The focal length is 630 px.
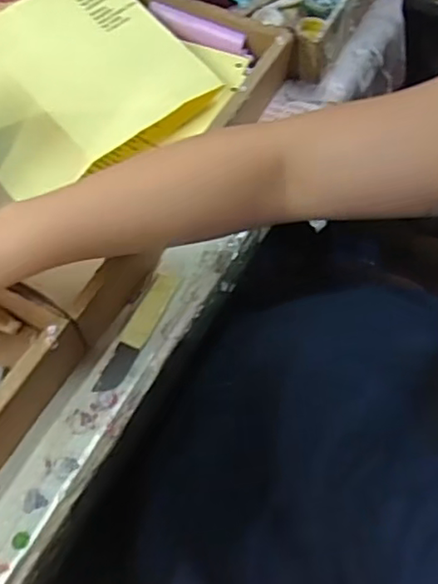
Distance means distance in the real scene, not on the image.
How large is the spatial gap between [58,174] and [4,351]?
0.158 metres

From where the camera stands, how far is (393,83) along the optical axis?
75.4cm

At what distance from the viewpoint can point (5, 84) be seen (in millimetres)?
562

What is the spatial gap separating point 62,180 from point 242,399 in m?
0.261

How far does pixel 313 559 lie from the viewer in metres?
0.483

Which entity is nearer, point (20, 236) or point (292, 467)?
point (20, 236)

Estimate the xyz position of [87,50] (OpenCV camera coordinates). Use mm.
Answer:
(-126, -231, 585)

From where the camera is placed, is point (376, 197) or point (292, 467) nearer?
point (376, 197)

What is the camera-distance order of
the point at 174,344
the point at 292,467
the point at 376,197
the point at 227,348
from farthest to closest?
the point at 227,348 > the point at 292,467 > the point at 174,344 > the point at 376,197

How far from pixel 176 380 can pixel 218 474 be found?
9.7 cm

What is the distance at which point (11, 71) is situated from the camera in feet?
1.846

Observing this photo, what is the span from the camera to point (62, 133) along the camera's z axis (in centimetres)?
54.5

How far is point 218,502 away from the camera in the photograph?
0.556 m

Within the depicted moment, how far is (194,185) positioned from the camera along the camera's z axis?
390 mm

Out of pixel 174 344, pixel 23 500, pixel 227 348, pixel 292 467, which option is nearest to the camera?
pixel 23 500

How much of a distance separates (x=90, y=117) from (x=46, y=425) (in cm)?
26.3

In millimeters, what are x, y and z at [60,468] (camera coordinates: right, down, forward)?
(-108, 120, 448)

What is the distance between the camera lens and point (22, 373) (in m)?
0.419

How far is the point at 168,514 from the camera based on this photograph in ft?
1.809

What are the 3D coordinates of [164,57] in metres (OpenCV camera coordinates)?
(-0.052, -0.225, 0.586)

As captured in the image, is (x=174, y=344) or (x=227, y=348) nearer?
(x=174, y=344)

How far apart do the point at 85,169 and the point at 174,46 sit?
6.45 inches

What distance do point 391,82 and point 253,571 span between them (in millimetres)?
562
